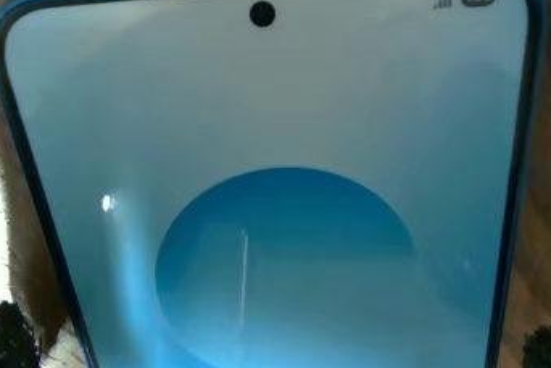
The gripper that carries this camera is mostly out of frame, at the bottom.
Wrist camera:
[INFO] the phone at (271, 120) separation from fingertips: 0.044 m.
